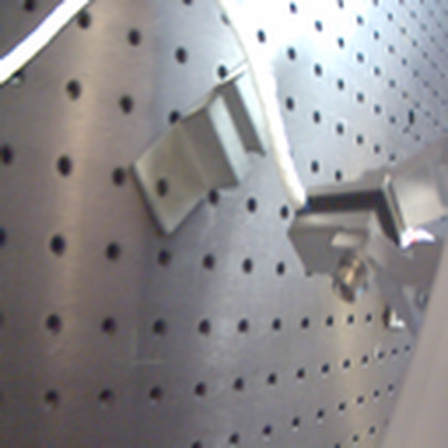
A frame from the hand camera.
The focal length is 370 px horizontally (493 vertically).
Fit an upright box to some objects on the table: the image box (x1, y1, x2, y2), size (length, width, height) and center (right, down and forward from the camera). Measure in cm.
1. gray metal bracket: [133, 70, 270, 234], [5.3, 2.9, 2.8], [-0.9, -2.3, 16.0] cm

